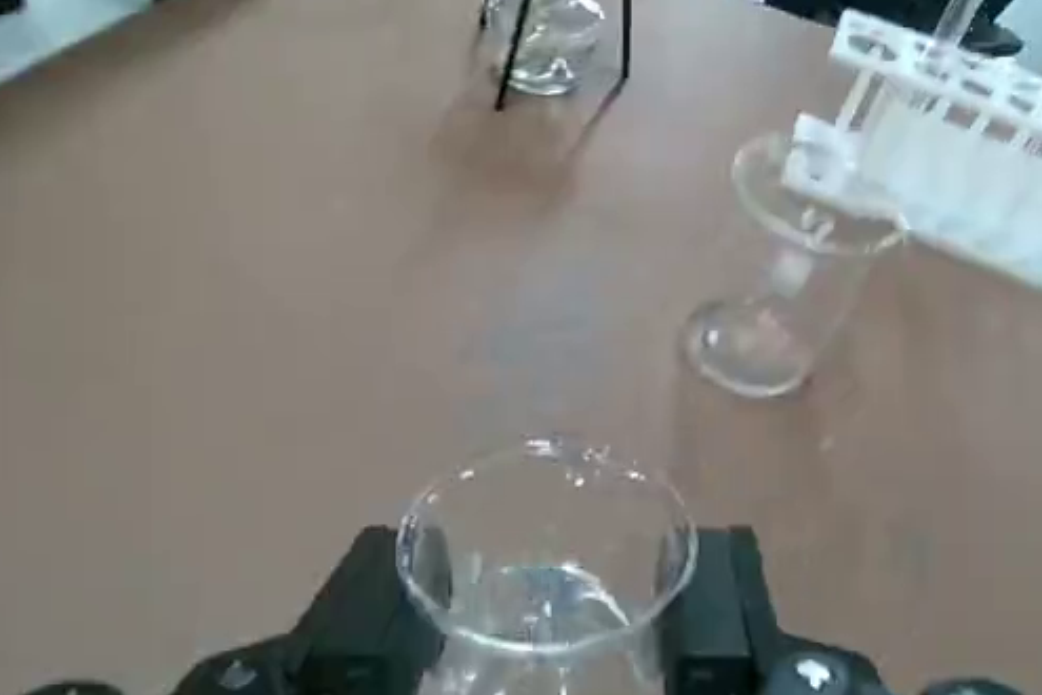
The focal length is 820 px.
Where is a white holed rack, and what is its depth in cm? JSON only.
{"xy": [1005, 169], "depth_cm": 50.2}
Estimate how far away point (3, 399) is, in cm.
30.5
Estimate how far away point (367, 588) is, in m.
0.123
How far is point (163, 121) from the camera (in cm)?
44.4
